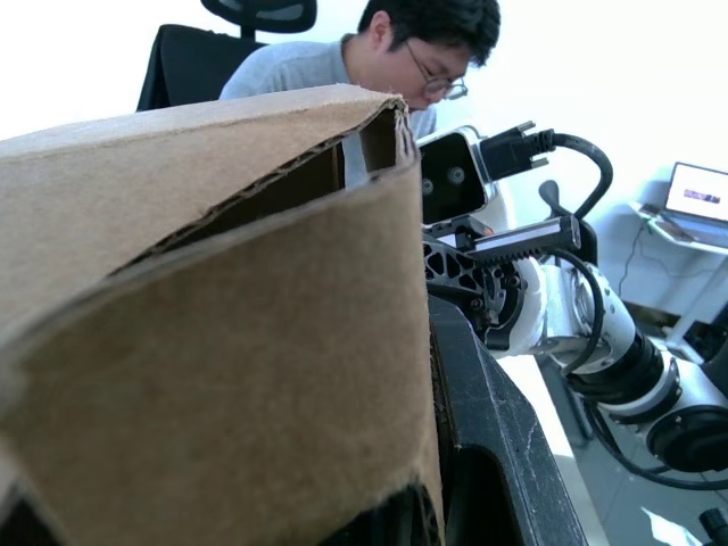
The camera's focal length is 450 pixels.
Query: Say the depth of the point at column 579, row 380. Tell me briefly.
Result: Around 32.0 cm.
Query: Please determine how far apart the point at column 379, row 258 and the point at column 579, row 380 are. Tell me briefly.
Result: Close to 31.7 cm.
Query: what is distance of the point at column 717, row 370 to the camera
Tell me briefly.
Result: 31.8 cm from the camera.
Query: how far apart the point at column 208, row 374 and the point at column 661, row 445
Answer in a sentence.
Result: The distance is about 37.7 cm.
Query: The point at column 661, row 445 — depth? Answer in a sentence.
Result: The camera is 32.3 cm from the point at column 661, row 445.
